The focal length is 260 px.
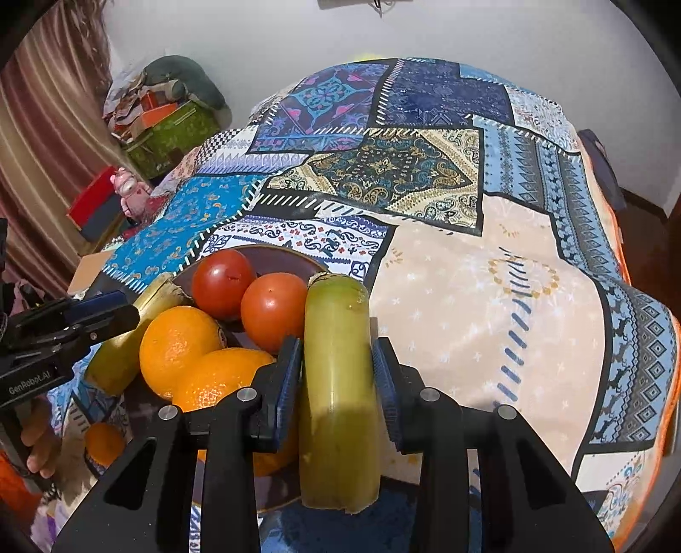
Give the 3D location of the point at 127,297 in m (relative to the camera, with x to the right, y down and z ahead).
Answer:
(-0.230, 0.017, 0.229)

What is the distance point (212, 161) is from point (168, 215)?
15.9 cm

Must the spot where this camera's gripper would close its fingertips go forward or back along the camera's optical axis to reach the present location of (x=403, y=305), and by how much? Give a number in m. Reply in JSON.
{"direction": "forward", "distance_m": 0.032}

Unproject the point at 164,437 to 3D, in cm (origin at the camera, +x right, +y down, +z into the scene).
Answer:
(-4.7, 4.3, 5.3)

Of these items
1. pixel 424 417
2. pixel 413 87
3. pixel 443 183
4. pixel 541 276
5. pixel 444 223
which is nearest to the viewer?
pixel 424 417

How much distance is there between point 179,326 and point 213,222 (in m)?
0.175

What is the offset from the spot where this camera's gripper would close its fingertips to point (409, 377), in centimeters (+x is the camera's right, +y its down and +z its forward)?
(2.7, -0.2, -4.1)

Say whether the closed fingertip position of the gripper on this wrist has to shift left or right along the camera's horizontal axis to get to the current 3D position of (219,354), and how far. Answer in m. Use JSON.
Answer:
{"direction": "left", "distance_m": 0.053}

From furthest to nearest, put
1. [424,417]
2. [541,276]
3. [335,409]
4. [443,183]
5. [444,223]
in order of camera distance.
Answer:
[443,183]
[444,223]
[541,276]
[335,409]
[424,417]

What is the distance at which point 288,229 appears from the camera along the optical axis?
0.740ft

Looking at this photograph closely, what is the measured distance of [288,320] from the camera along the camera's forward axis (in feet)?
0.457

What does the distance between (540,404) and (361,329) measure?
11.2 centimetres

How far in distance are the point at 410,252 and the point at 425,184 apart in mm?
128

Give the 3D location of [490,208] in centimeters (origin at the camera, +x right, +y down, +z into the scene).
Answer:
(16.4, -7.7, 23.0)

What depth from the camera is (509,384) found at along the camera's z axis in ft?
0.368

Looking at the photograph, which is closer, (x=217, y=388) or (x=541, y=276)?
(x=217, y=388)

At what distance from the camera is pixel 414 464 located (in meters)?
0.109

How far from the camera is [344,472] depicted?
3.17 inches

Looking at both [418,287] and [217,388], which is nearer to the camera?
[217,388]

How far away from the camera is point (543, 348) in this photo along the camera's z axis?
11.0cm

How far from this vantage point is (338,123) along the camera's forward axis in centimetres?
35.6

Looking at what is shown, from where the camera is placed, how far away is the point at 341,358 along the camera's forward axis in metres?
0.104

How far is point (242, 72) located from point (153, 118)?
545 millimetres

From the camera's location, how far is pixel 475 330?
0.432 ft

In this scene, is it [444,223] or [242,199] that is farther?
[242,199]

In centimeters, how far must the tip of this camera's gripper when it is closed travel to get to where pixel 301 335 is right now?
2.4

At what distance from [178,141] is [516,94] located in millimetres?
1500
